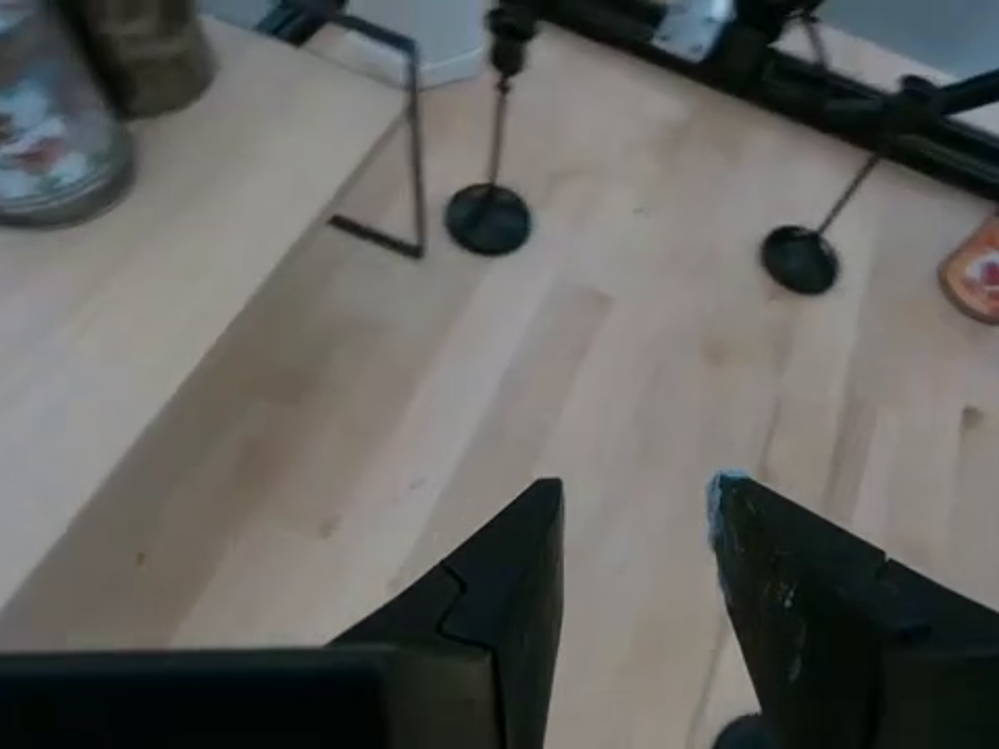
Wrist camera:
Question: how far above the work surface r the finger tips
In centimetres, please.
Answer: 30.8 centimeters

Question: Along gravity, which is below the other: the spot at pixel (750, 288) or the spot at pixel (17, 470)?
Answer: the spot at pixel (750, 288)

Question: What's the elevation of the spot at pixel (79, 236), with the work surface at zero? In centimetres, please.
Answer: 14.7 centimeters

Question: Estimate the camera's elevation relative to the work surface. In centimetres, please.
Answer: 41.0 centimeters

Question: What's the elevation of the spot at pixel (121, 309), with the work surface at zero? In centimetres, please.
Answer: 14.7 centimeters

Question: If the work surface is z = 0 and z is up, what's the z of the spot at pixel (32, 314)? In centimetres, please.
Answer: 14.7 centimeters

